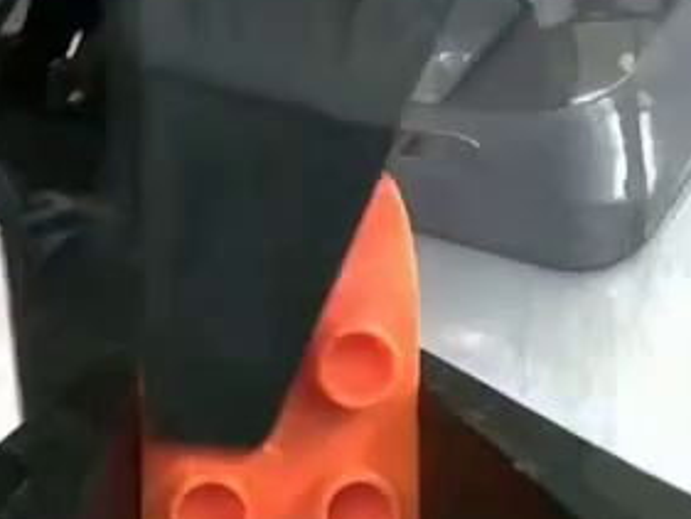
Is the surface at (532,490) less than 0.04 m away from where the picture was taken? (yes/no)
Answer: no
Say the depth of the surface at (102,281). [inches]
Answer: 4.9 in
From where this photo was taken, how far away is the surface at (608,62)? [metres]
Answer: 0.387 m
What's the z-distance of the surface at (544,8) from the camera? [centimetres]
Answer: 43.8 cm
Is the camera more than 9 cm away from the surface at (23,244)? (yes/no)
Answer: yes
